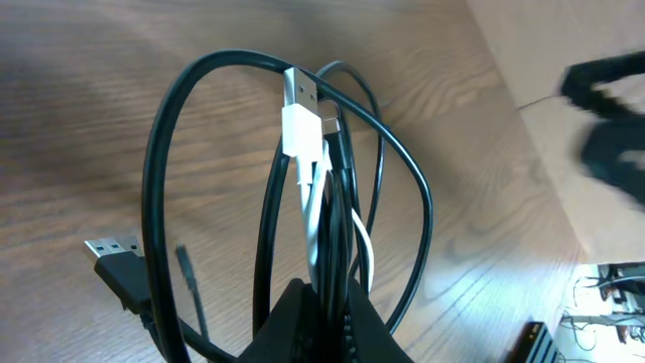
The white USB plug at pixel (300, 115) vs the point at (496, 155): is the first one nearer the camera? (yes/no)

Yes

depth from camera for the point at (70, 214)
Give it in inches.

Around 9.1in

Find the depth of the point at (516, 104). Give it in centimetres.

Around 77.8cm

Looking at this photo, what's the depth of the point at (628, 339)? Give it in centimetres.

Around 277.9cm

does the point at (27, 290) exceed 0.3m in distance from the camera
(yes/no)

No

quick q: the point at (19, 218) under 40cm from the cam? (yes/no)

Yes

